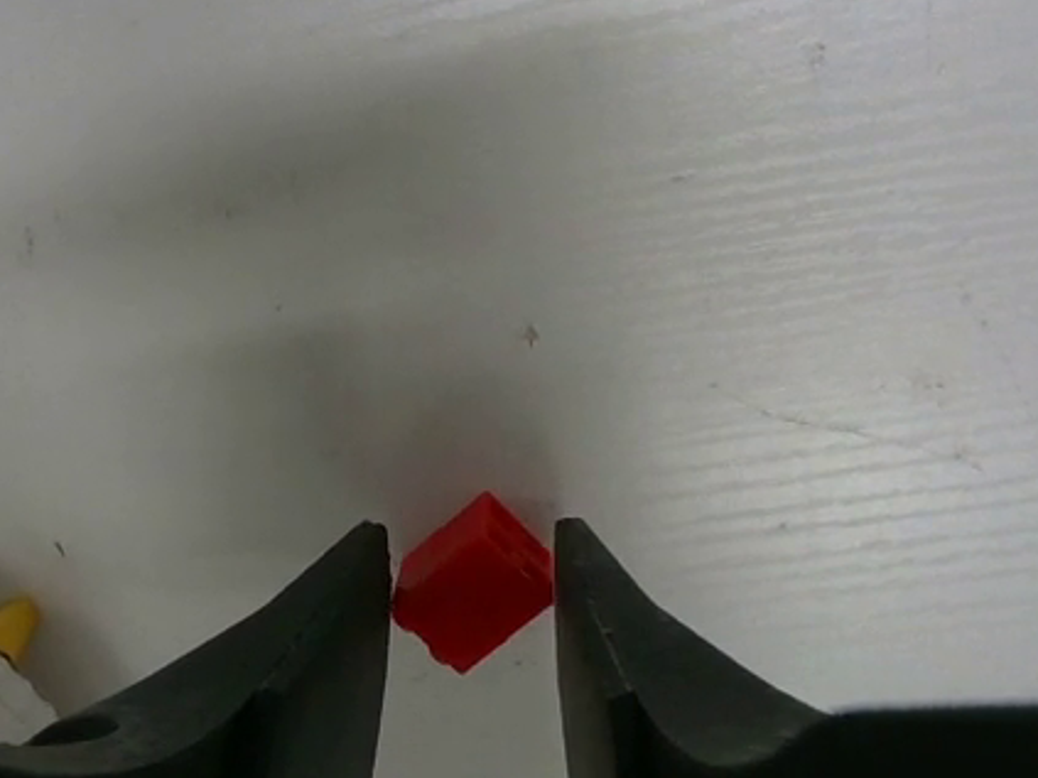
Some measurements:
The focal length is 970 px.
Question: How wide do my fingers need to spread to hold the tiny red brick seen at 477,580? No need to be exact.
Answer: About 0.02 metres.

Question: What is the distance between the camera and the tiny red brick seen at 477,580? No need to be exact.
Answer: About 0.14 metres.

